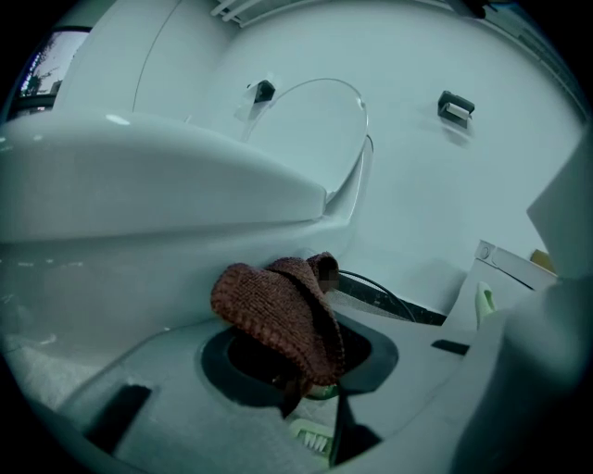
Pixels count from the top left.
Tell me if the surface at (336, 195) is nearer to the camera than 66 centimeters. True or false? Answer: true
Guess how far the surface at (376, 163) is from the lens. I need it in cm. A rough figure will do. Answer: 54 centimeters or so.
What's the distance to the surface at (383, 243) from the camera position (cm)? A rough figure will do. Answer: I'd estimate 59 centimeters.
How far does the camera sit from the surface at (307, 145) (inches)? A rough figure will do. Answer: Roughly 12 inches.
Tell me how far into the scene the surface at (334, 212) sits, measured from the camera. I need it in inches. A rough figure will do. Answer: It's roughly 11 inches from the lens.
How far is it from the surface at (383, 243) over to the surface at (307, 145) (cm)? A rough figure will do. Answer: Straight line: 54 centimeters.
